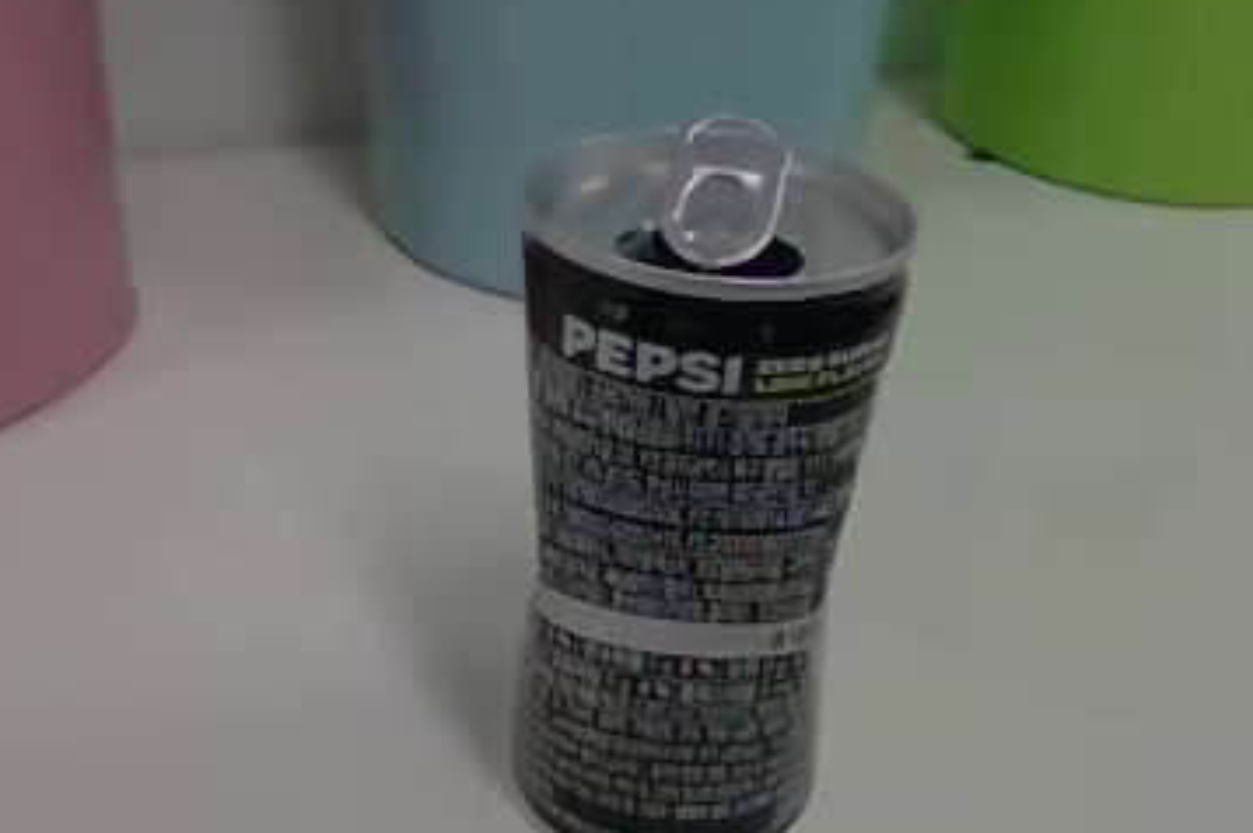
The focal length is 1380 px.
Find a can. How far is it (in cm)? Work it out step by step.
Pixel: (705, 488)
Opposite edges: (532, 466), (846, 519)
Apparent size = √((846 - 532)² + (519 - 466)²) = 318 px
Physical size ≈ 4.3 cm
Distance = focal length × physical size / apparent size = 1380 × 4.3 / 318 = 18.7 cm
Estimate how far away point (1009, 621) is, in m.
0.28
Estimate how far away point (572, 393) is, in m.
0.17
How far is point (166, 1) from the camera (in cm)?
42.5
